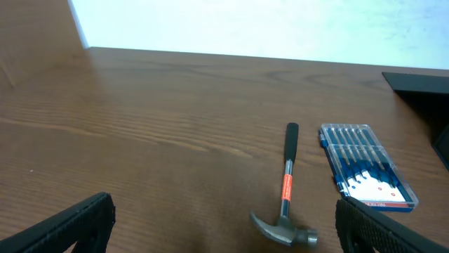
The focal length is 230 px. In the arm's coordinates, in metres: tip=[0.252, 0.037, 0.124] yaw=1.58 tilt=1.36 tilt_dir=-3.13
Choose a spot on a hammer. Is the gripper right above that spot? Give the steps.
Hammer: at (287, 190)
Where the gripper would land: below the picture
Gap right in the picture ≈ 0.066 m
Gap up in the picture ≈ 0.098 m
Picture right, in the arm's axes = (cos(yaw), sin(yaw)) = (cos(1.58), sin(1.58)) = (-0.009, 1.000)
Picture up, in the arm's axes = (-sin(yaw), cos(yaw)) = (-1.000, -0.009)
Move = gap right × picture right + gap up × picture up = 0.066 × (-0.009, 1.000) + 0.098 × (-1.000, -0.009) = (-0.099, 0.065) m
New position = tip + move = (0.252, 0.037) + (-0.099, 0.065) = (0.153, 0.102) m
Distance to move = √((-0.099)² + 0.065²) = 0.118 m
Lined up (within 0.02 m)? 0.118 ≥ 0.02, so no
